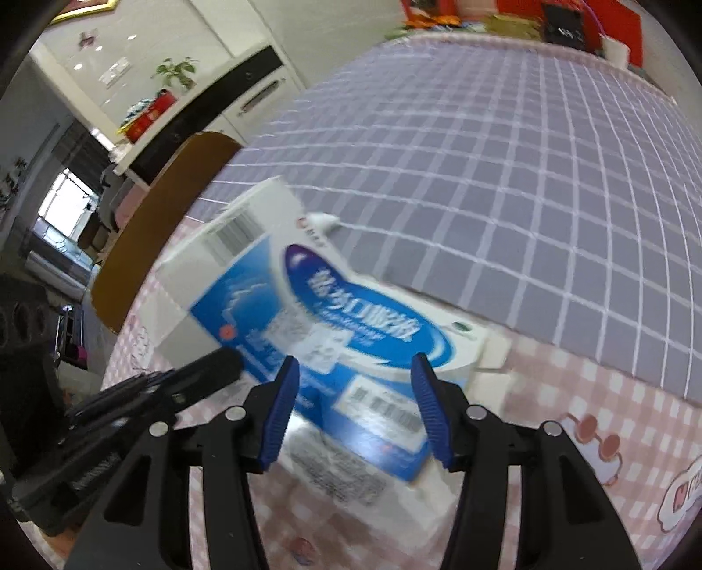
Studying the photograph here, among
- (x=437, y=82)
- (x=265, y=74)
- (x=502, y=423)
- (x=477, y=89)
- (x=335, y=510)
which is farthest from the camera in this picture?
(x=265, y=74)

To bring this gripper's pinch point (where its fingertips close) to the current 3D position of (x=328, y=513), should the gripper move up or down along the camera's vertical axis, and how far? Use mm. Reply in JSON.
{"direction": "down", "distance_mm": 109}

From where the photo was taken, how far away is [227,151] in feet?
1.477

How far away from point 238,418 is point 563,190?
0.264m

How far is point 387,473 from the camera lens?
0.122 meters

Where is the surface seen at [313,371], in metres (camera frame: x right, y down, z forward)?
(-0.024, 0.045, 0.151)

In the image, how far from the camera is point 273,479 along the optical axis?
15.6 cm

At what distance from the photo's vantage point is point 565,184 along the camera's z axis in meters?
0.166

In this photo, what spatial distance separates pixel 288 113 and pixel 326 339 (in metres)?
0.462

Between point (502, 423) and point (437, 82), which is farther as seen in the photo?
point (437, 82)

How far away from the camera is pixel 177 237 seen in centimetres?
36.3

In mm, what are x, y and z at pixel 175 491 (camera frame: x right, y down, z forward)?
(-49, 55, 46)

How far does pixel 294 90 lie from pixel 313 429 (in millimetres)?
1488

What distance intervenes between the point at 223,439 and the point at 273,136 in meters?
0.457

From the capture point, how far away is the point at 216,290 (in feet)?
0.438

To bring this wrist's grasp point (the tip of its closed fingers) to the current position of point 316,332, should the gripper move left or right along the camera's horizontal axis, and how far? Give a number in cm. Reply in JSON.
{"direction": "left", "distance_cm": 2.4}

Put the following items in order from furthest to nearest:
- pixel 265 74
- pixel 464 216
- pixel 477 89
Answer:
pixel 265 74
pixel 477 89
pixel 464 216

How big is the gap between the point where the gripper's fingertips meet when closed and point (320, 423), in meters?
0.044

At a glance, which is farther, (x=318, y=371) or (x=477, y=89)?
(x=477, y=89)

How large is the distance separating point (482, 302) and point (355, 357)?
0.287 feet

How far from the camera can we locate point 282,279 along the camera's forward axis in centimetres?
15.3

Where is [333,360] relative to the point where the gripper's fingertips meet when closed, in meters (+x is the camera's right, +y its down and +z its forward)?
(-0.013, 0.002, 0.023)

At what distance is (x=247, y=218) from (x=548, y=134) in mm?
301

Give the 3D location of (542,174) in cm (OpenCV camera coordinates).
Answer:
(16.6, -10.5, 17.8)

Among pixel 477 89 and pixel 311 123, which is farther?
pixel 311 123

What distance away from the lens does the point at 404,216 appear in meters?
0.211

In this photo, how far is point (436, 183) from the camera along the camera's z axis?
0.704ft
